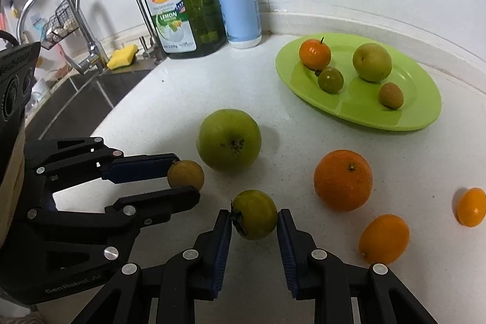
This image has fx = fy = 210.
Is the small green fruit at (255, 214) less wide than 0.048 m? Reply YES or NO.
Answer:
YES
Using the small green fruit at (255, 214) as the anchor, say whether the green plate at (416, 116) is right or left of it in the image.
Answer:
right
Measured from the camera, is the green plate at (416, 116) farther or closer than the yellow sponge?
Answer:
closer
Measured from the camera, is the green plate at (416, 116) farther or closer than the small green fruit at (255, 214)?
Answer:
farther
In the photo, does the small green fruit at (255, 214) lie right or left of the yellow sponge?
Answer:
right
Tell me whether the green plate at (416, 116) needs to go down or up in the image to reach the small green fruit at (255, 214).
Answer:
down
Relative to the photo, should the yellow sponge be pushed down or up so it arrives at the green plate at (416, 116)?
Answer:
down
